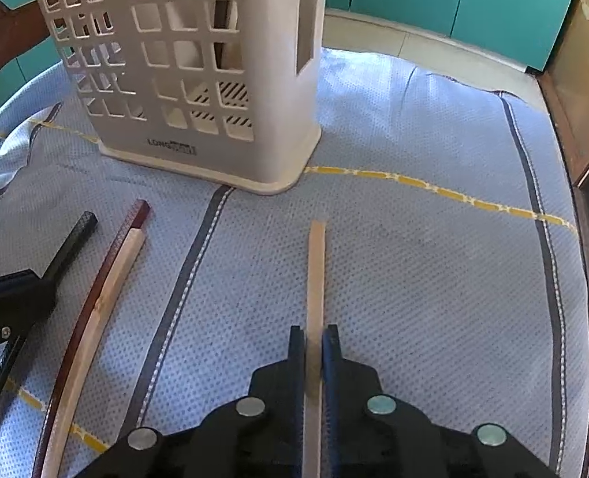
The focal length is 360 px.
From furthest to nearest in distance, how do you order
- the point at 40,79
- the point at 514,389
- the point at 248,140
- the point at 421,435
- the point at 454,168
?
1. the point at 40,79
2. the point at 454,168
3. the point at 248,140
4. the point at 514,389
5. the point at 421,435

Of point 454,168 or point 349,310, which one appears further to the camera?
point 454,168

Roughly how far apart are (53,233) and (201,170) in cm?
9.1

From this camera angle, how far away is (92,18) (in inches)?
4.56

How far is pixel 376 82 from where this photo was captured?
22.8 centimetres

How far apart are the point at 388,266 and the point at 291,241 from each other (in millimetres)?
44

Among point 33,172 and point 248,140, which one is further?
point 33,172

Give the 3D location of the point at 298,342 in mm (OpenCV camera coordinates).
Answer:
(1, 34, 112)

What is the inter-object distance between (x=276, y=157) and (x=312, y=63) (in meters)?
0.049

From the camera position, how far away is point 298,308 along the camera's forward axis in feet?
0.462

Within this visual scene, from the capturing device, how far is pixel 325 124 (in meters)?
0.204

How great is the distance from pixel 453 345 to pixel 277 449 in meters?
0.091

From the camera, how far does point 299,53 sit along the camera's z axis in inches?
5.64

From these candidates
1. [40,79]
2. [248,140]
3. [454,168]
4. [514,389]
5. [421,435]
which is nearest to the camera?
[421,435]

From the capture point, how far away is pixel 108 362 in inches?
5.00

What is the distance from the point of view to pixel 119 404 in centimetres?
11.7

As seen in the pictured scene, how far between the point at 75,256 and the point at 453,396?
0.599 feet

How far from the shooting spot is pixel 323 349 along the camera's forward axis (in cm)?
12.3

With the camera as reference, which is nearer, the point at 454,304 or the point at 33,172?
the point at 454,304

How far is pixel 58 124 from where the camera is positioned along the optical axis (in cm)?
21.0

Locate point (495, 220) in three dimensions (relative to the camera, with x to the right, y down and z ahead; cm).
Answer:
(10.2, -1.0, 16.1)

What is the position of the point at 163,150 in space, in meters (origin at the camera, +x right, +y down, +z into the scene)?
(-0.071, -0.048, 0.179)

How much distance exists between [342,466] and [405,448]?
14mm
